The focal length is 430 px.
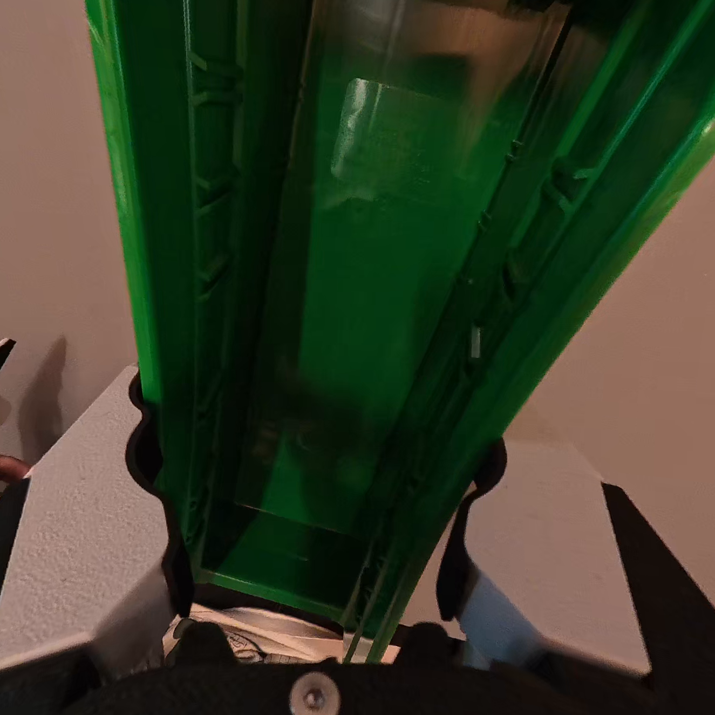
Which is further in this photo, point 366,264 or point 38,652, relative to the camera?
point 366,264

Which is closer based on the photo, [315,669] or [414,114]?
[315,669]

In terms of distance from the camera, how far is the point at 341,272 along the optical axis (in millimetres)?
174

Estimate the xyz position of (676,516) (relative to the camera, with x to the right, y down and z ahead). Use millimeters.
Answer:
(251, 130, 365)

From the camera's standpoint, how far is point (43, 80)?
0.289m

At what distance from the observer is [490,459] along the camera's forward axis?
0.101 meters

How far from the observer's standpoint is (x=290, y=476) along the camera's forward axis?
8.57 inches

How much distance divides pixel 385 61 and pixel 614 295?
0.773 feet

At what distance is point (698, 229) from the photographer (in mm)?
296

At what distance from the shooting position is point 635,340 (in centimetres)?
32.1

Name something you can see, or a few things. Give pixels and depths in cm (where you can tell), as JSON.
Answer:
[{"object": "green bin", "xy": [358, 215], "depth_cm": 16.5}, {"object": "clear label pocket", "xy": [425, 114]}]

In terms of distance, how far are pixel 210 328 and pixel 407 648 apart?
103 millimetres

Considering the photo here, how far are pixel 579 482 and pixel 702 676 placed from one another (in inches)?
1.38

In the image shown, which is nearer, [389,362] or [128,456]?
[128,456]

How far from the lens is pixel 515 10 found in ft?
0.462

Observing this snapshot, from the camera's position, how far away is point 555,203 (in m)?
0.113

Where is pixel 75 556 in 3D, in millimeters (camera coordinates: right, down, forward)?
(-45, 32, 62)

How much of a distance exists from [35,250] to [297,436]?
0.931 feet
